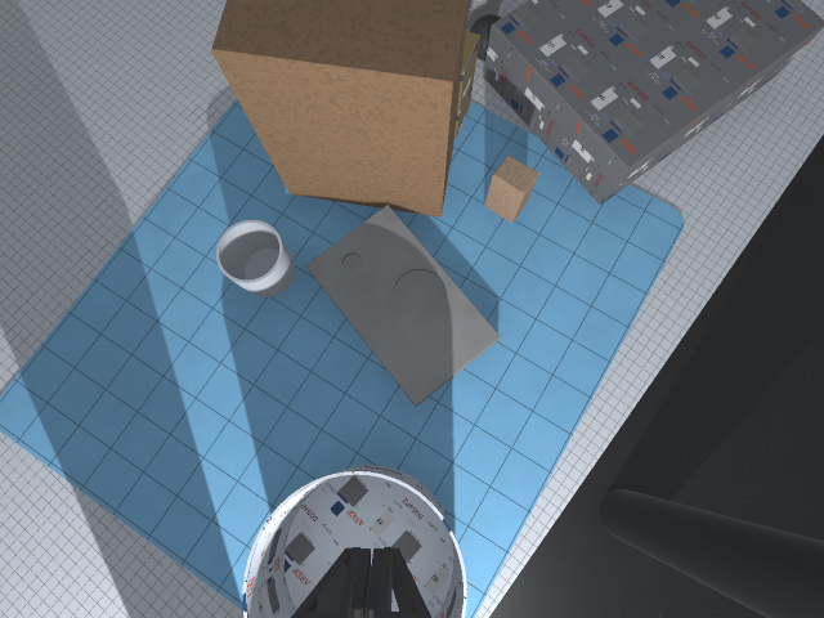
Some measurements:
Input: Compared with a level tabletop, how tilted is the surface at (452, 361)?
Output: 0°
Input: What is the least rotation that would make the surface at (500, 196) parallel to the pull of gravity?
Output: 0°
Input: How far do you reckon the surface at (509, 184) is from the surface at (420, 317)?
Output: 5 inches
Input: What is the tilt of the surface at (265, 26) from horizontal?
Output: 0°
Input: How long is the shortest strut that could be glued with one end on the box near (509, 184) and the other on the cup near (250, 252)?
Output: 7 inches
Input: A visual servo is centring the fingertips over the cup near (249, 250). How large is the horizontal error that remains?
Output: 8 inches
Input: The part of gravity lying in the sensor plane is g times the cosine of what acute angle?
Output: 76°
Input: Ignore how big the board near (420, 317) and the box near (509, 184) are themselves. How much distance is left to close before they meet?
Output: 3 inches
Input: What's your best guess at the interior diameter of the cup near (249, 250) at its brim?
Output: 2 inches
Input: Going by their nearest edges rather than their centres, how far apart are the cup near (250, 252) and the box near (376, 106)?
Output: 2 inches
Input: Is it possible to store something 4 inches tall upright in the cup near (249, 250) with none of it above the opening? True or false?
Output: false
